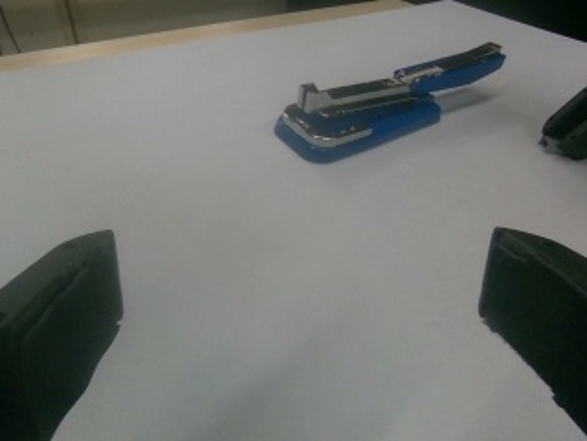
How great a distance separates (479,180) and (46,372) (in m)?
0.27

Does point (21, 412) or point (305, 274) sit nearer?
point (21, 412)

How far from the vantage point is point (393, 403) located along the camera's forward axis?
0.517ft

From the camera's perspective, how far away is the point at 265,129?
0.968ft

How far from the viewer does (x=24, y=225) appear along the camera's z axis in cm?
20.0

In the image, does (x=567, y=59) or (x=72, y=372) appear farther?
(x=567, y=59)

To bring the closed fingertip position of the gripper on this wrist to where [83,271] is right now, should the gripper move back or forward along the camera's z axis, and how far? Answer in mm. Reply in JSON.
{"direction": "back", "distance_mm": 42}

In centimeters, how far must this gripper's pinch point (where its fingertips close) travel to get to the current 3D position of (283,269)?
8.8

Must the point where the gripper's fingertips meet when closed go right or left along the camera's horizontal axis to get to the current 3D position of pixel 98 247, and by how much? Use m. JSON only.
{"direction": "left", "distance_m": 0.040}

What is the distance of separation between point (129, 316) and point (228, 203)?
8.8 centimetres

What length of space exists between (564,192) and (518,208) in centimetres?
4.5

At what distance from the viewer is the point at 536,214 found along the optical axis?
0.836 feet

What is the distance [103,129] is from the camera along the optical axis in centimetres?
27.3

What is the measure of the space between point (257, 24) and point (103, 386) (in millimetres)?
500

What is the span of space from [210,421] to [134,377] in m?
0.04

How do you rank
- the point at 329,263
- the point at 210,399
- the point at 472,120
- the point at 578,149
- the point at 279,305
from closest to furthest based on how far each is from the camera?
the point at 210,399 < the point at 279,305 < the point at 329,263 < the point at 578,149 < the point at 472,120

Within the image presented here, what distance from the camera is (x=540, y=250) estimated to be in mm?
82

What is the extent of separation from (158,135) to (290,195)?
0.11 m

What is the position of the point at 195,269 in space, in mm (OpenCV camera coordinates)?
(-49, 24, 193)

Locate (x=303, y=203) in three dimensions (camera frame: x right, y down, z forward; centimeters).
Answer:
(0.5, -1.0, 23.9)

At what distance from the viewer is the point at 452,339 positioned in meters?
0.18

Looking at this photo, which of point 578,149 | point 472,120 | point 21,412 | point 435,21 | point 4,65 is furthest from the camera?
point 435,21

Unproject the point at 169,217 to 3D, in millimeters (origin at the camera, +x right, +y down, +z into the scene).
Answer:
(-69, -2, 217)

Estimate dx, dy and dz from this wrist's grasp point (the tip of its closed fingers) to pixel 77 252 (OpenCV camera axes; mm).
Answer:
(-43, -1, -38)

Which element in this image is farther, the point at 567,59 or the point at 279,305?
the point at 567,59

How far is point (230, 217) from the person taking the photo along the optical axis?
223mm

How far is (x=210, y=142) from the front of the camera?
0.28 m
